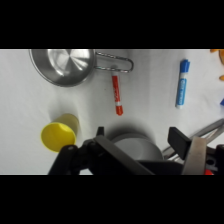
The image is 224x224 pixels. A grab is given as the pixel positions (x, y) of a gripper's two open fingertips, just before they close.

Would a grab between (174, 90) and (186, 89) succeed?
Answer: Yes

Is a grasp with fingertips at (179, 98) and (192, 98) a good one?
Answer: No

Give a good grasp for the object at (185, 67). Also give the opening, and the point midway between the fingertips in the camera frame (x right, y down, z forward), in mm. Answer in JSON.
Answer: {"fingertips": [[173, 85], [187, 85]], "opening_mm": 37, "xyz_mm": [182, -75, 321]}

